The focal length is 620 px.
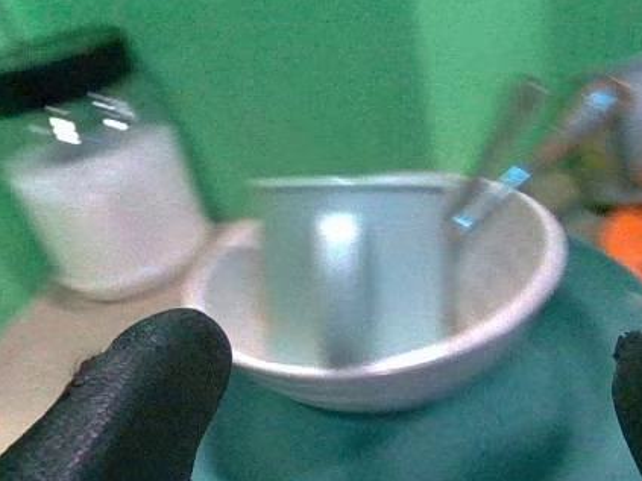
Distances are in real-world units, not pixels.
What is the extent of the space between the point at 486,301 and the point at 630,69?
153 mm

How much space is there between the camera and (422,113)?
41.5 centimetres

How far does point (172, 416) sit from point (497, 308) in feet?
0.649

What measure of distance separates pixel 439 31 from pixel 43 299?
30.5 centimetres

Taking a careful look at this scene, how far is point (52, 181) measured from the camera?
365 millimetres

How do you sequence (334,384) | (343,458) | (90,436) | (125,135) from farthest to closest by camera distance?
(125,135), (343,458), (334,384), (90,436)

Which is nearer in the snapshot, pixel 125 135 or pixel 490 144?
pixel 490 144

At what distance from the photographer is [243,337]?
0.804 feet

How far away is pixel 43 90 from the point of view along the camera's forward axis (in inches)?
13.41

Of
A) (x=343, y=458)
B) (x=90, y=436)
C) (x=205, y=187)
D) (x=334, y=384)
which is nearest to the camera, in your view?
(x=90, y=436)

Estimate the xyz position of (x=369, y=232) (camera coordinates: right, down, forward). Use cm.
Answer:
(1.6, -0.2, 20.4)

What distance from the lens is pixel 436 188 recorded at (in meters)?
0.222

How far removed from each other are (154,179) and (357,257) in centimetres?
23.0

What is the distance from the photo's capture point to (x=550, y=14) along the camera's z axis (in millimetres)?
374

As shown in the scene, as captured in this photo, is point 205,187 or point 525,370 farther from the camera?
point 205,187

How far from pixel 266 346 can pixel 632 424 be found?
164mm

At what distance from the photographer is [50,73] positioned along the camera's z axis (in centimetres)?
33.9

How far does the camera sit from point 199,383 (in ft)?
0.293

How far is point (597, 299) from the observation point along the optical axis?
26.6 cm

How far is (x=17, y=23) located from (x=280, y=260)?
305 millimetres

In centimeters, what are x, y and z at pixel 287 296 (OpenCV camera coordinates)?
(-1.2, 2.0, 22.1)

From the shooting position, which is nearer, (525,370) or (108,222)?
(525,370)

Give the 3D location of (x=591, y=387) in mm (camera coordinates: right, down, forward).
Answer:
(108, 59, 237)
